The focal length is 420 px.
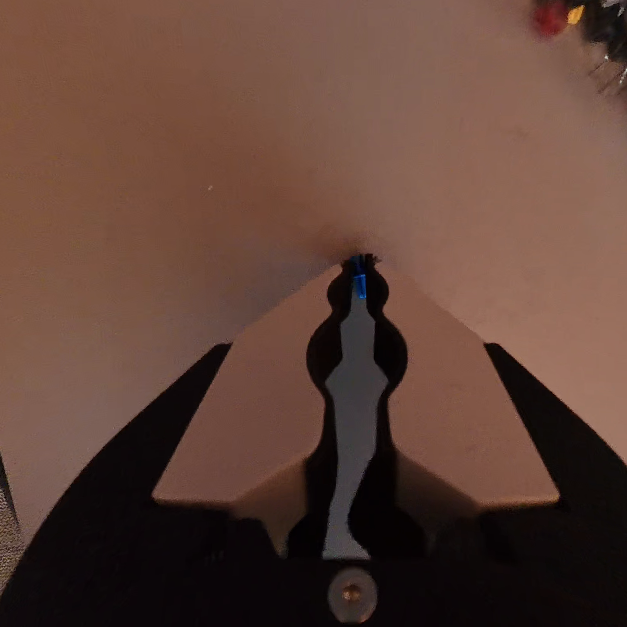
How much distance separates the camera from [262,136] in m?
0.157

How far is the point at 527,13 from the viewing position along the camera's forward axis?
13.8 centimetres

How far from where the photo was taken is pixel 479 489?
0.208 feet

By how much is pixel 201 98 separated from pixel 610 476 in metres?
0.168

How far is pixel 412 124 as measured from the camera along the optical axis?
14.8cm

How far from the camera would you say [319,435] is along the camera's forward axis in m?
0.074

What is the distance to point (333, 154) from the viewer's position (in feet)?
0.503

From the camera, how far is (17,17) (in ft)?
0.547

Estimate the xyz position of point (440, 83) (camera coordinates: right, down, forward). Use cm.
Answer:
(4.7, -8.3, 14.5)

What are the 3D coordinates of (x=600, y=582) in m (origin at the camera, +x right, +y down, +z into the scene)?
(0.037, 0.035, 0.051)

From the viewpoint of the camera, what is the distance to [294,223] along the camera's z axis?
0.158m

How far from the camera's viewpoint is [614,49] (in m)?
0.133

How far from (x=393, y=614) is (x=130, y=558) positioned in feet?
0.116

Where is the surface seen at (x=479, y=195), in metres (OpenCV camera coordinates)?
(0.062, -0.044, 0.146)

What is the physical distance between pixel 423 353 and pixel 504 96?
110 mm
